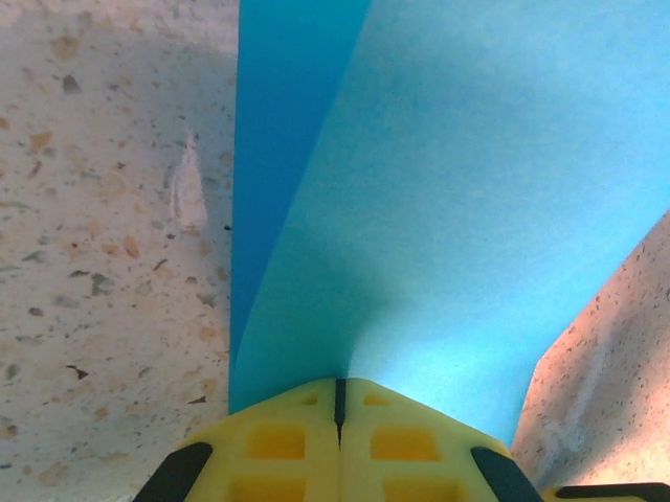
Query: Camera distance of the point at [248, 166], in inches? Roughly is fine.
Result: 3in
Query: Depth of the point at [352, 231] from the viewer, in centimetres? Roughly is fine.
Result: 8cm
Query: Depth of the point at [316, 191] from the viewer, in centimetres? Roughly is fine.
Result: 8cm
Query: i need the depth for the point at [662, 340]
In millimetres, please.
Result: 183mm
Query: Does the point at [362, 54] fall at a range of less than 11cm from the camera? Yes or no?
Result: yes
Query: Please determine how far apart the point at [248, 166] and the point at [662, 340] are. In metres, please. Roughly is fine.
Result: 0.21m
